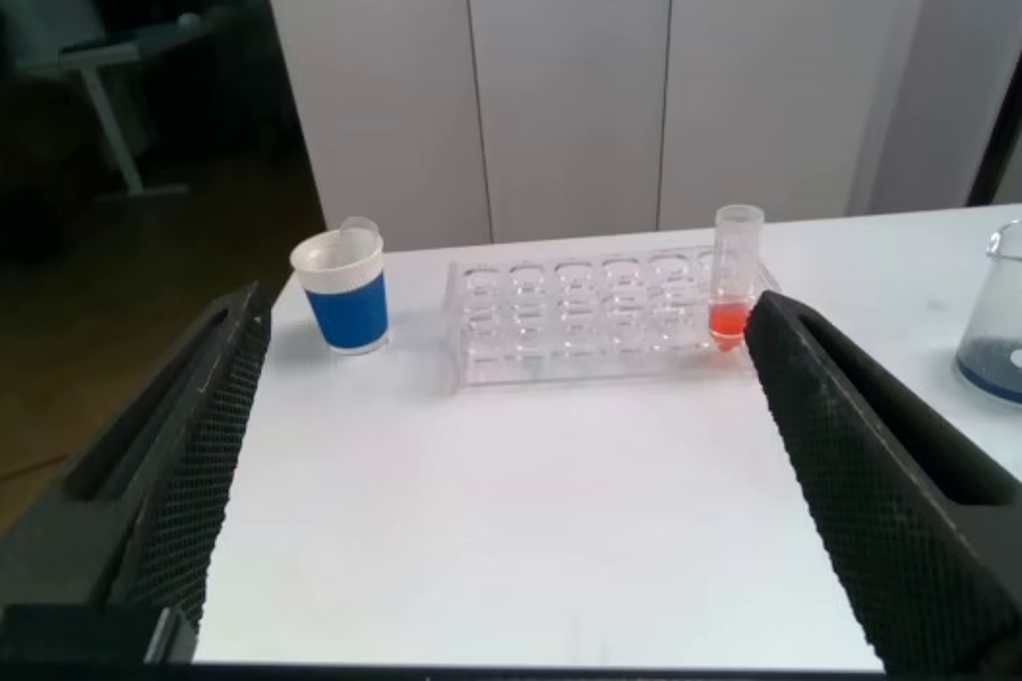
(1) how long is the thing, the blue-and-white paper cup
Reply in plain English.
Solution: Roughly 0.108m at its longest.
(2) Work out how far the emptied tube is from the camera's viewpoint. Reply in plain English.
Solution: It's about 0.422m away.
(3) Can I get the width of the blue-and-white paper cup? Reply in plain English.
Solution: It measures about 0.065m.
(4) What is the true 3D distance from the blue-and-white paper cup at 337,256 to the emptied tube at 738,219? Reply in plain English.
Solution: About 0.316m, straight-line.
